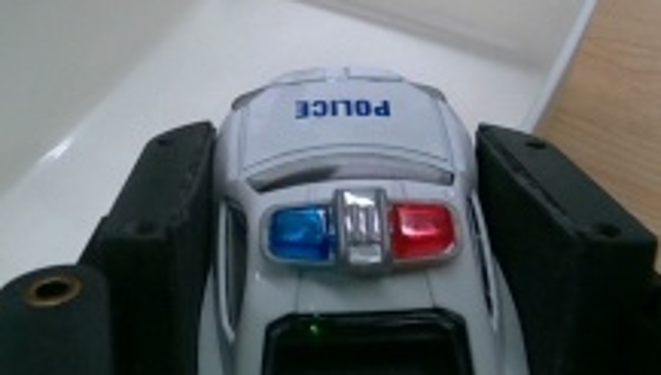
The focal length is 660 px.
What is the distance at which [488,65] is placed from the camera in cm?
28.9

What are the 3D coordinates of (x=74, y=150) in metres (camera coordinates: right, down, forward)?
(-0.113, -0.016, 0.284)

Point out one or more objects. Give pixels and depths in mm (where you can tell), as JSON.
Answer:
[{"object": "toy police car", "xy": [360, 278]}, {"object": "white bin", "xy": [102, 35], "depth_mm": 287}]

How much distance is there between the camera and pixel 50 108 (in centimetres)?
27.8

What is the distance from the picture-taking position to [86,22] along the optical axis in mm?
278

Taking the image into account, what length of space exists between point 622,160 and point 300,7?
0.163 metres

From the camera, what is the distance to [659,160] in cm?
25.6

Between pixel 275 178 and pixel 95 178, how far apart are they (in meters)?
0.214

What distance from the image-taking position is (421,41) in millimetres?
302

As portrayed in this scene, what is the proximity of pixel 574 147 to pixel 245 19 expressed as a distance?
0.165 m

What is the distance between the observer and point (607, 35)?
29.7cm

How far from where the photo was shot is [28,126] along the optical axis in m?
0.273

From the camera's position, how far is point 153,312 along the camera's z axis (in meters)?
0.071

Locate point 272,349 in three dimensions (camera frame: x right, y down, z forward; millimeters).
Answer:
(-7, 18, 76)
